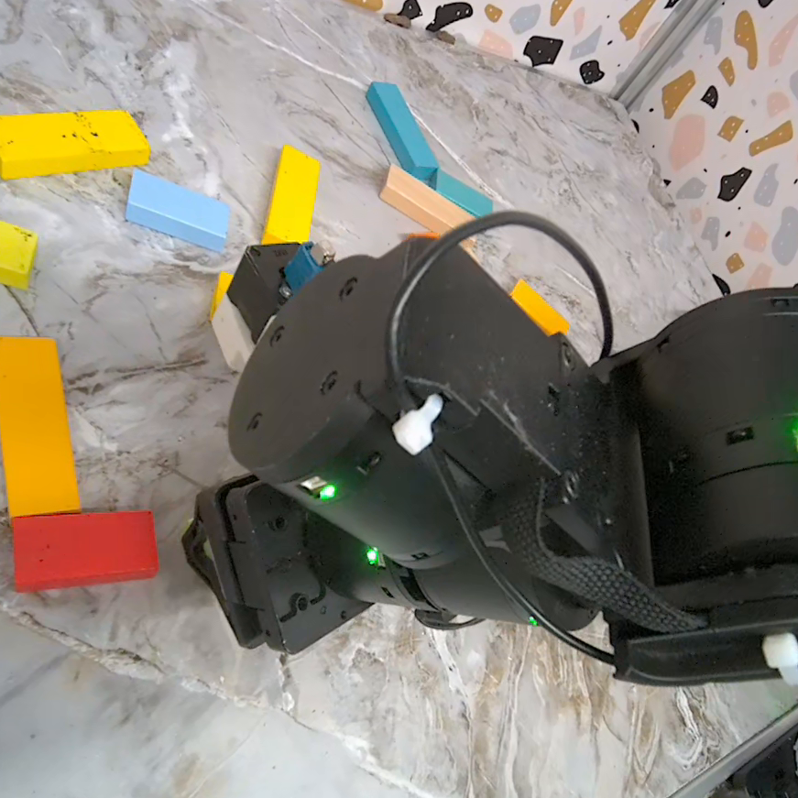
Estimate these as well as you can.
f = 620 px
Q1. Quick check: how far is the blue block @ (169, 210) from the red block @ (72, 549)? Report lengths in inches. Digits only.
A1. 8.3

Q2. The red block @ (72, 549) — how wide is it in reality? Report lengths in inches. Digits only.
A2. 1.2

Q3. For the red block @ (72, 549) and the blue block @ (169, 210), whose distance to the camera is larger?
A3. blue block

